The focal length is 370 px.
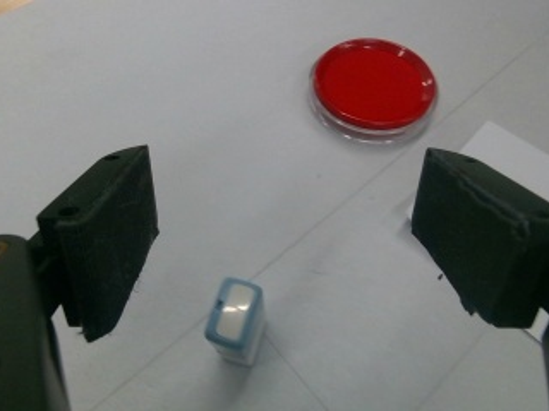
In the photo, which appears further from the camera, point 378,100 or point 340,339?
point 378,100

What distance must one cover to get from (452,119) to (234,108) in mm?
138

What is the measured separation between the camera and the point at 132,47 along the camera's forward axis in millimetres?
267

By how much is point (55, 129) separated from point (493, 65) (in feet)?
0.972

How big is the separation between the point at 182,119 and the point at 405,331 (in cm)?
17.7

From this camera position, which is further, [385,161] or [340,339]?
[385,161]

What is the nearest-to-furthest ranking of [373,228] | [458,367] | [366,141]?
[458,367]
[373,228]
[366,141]

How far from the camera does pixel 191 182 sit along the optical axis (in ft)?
0.704

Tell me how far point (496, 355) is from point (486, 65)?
0.192 meters

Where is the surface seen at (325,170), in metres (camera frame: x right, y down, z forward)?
(0.029, -0.021, 0.219)

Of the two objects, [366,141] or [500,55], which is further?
[500,55]

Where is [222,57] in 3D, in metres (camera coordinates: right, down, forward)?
(-0.037, -0.105, 0.263)

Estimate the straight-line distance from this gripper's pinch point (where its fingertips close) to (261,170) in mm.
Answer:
113

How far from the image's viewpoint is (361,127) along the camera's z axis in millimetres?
221

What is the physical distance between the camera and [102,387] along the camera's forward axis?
0.164 meters

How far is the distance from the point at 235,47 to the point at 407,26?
5.07 inches

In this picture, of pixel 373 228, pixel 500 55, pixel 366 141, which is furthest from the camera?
pixel 500 55

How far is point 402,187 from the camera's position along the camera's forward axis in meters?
0.214

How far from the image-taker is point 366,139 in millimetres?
228

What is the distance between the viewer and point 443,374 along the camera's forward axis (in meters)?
0.170

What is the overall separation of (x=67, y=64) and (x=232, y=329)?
0.239 metres

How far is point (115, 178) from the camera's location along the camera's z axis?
8.6 centimetres

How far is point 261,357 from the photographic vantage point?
0.172 m

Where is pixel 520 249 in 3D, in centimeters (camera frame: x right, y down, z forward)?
(4.8, 0.9, 7.5)

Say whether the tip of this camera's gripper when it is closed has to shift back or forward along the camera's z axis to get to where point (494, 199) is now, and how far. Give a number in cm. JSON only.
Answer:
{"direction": "back", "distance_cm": 2.6}

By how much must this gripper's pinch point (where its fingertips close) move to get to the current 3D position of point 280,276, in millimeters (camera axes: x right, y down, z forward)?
(2, 41, 82)

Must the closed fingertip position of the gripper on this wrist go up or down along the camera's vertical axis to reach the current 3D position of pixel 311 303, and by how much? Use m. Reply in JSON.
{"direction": "down", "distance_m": 0.053}
